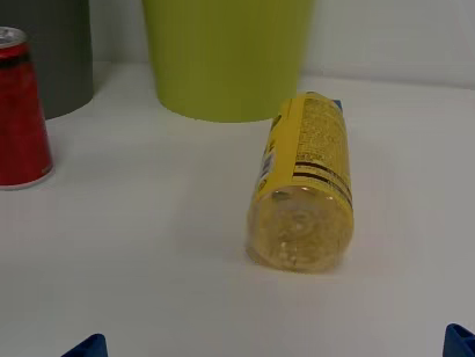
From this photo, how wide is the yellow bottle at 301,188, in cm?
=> Roughly 5.7 centimeters.
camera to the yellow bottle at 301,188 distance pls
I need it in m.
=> Maybe 0.248 meters.
